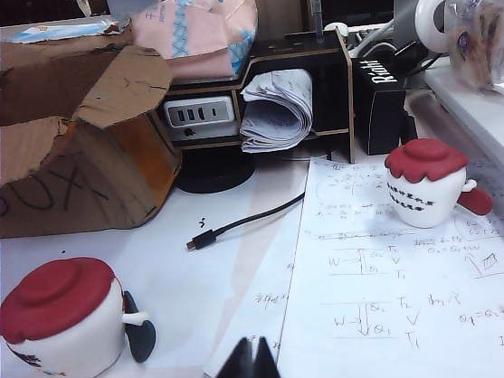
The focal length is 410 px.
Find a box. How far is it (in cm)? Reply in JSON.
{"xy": [90, 171], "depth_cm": 36.5}
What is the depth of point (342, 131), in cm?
47.1
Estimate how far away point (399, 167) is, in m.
0.35
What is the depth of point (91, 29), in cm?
49.9
